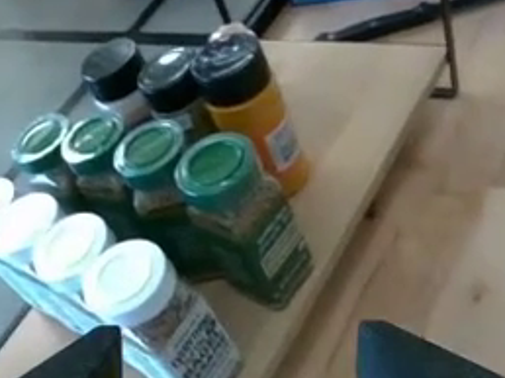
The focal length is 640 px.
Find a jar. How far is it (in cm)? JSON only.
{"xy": [237, 204], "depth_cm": 32.7}
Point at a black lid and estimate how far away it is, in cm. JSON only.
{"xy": [116, 61], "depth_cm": 43.3}
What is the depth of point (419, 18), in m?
0.566
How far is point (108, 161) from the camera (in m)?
0.380
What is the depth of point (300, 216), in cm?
42.8
